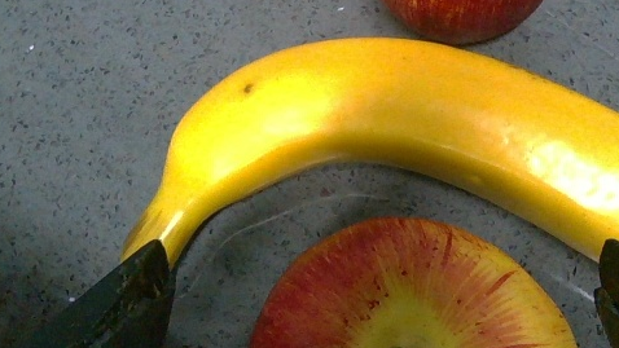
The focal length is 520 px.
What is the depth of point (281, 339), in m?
0.107
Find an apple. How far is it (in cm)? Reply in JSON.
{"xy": [403, 331], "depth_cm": 10.3}
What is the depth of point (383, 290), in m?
0.107
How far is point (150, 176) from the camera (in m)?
0.192
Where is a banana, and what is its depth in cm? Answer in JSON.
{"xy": [455, 115], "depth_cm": 14.6}
